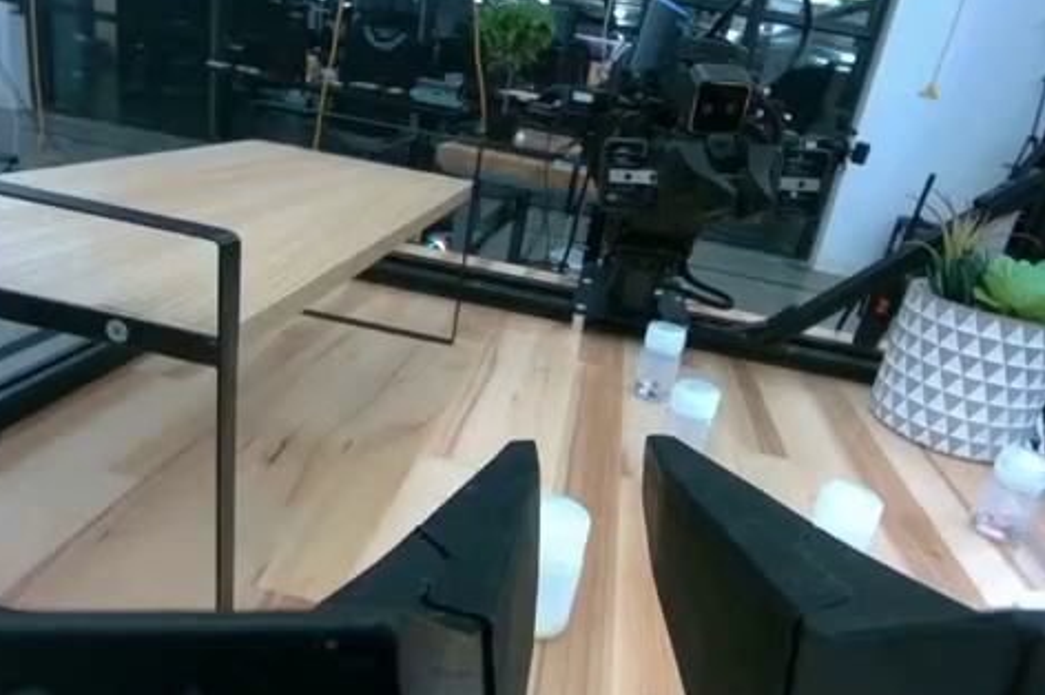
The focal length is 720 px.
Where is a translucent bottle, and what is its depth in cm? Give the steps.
Pixel: (1026, 470)
Edge pixels: (991, 535), (1033, 452)
Span in pixels = √((1033 − 991)² + (535 − 452)²) = 93 px
Real span ≈ 6.6 cm
Distance from the camera = focal length × real span / span in pixels = 720 × 6.6 / 93 = 51.1 cm
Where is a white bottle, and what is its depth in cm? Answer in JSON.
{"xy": [665, 337], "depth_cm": 60.2}
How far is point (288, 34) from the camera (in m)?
3.360
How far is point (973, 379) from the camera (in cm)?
59.1
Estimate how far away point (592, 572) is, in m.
0.385
